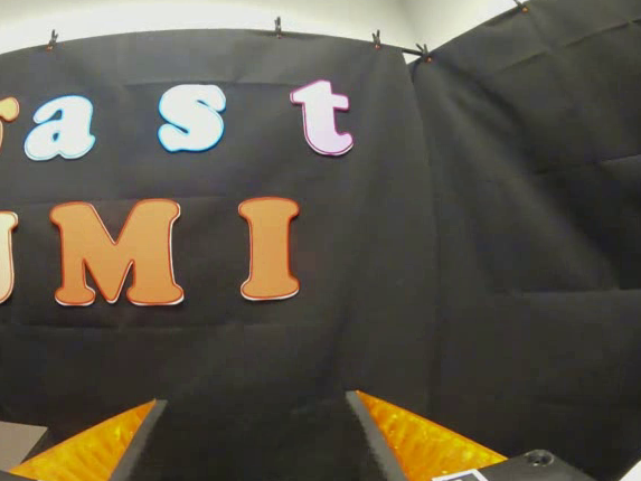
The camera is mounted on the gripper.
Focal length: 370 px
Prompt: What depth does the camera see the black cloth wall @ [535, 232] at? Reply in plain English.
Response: Close to 0.917 meters.

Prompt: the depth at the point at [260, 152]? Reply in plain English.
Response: Roughly 1.013 meters.

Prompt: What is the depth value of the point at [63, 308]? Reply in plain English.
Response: It's roughly 0.818 meters from the lens.

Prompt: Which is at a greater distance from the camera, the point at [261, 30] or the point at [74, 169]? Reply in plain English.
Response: It's the point at [261, 30].

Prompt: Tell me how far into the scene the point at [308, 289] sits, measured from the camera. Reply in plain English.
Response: Depth: 1.002 meters.

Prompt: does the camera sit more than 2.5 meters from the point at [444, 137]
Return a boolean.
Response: false

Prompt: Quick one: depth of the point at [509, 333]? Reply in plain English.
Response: 0.935 meters or so.

